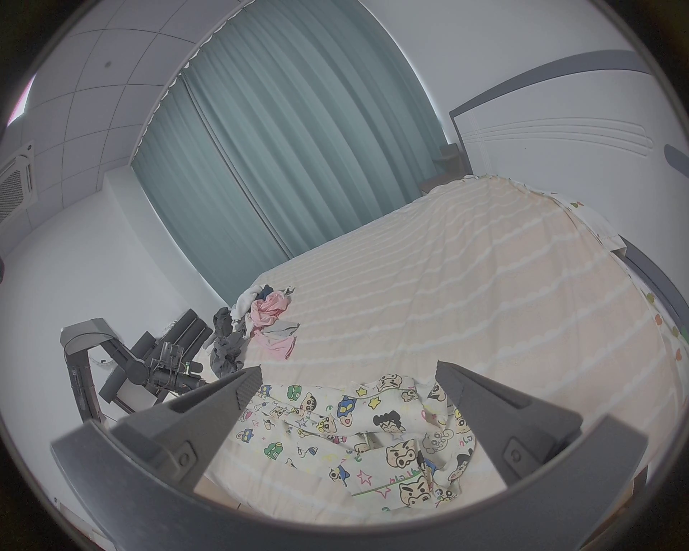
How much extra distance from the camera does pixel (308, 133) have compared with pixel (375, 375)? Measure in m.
roughly 0.88 m

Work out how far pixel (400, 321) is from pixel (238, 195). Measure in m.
roughly 1.90 m

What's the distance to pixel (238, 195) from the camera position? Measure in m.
roughly 1.60 m

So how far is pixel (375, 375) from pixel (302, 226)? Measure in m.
roughly 1.58 m

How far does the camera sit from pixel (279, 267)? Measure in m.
roughly 1.60 m

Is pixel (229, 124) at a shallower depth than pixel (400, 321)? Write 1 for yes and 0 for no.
0

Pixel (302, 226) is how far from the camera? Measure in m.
roughly 1.71 m

